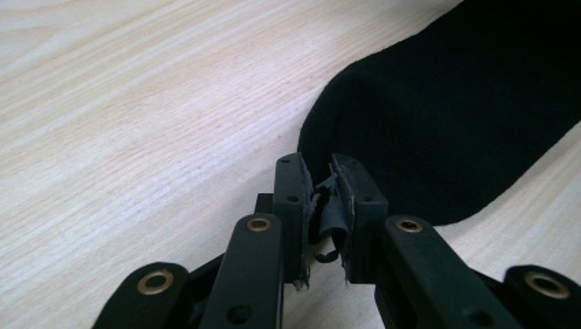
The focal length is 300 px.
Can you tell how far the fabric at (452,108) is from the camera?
12.6 cm or so.
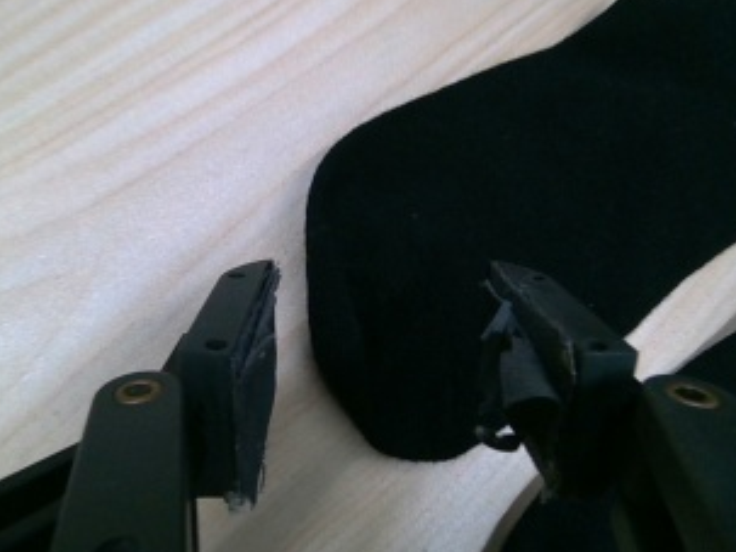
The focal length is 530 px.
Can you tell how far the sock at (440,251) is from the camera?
12.5 cm or so.
